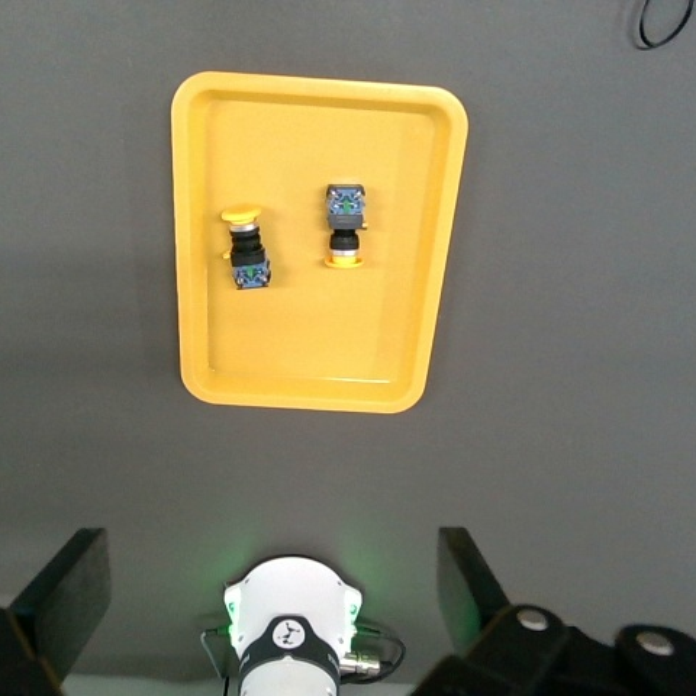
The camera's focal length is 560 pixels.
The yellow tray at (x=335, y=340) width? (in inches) 10.5 inches
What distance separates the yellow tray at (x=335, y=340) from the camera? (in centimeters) 62.1 centimeters
